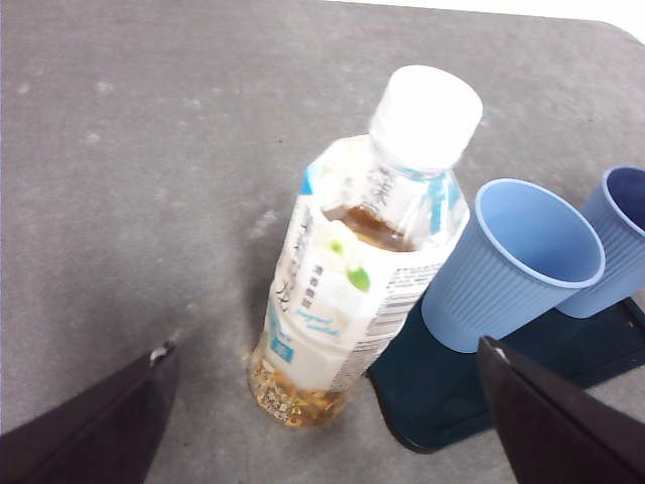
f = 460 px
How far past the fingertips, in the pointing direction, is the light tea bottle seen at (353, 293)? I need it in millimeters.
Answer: About 46 mm.
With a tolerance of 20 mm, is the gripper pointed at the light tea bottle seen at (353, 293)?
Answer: Yes.
